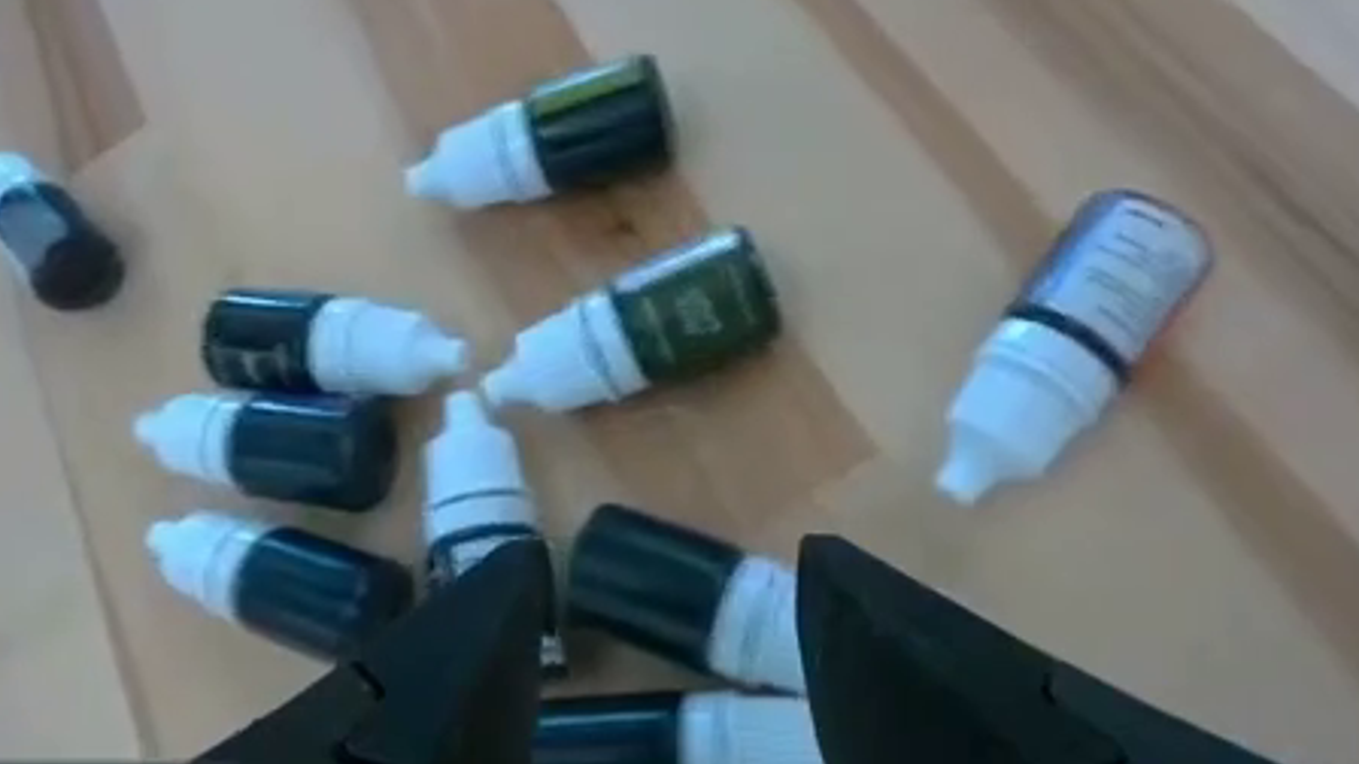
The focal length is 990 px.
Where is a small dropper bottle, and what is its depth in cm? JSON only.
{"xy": [280, 577], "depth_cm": 15.5}
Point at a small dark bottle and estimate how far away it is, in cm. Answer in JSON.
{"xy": [65, 253], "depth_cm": 19.4}
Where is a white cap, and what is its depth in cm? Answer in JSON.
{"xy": [750, 756], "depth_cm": 12.7}
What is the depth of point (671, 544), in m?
0.139
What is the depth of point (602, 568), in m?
0.140
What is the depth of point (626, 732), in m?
0.132
